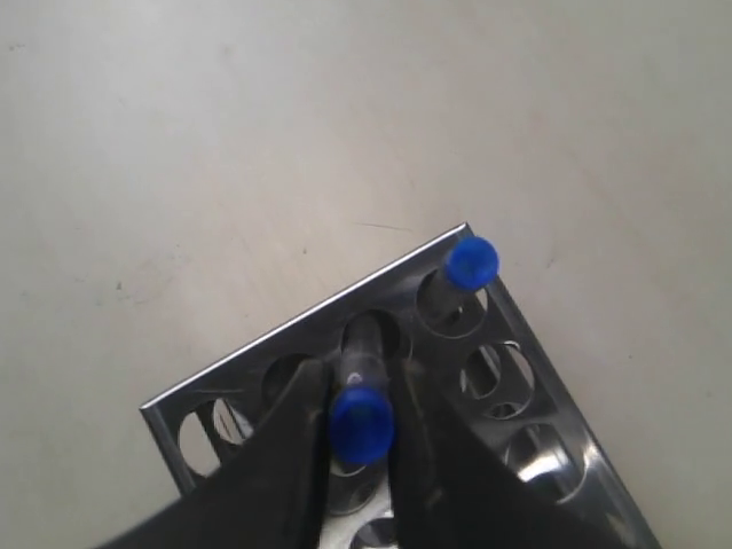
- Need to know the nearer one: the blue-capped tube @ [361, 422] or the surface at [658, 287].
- the blue-capped tube @ [361, 422]
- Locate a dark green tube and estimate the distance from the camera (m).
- No dark green tube in view, so I can't say.
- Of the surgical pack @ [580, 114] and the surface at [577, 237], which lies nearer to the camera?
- I don't see any surgical pack in this image.
